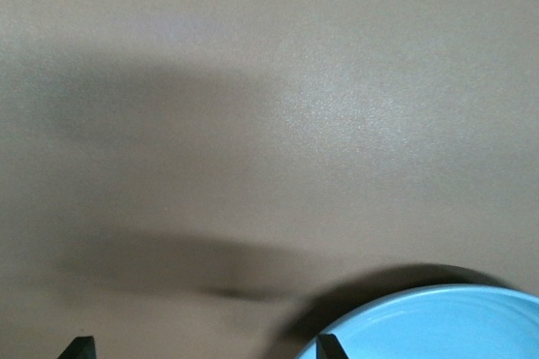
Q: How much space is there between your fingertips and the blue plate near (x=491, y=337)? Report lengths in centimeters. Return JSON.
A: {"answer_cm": 16.3}
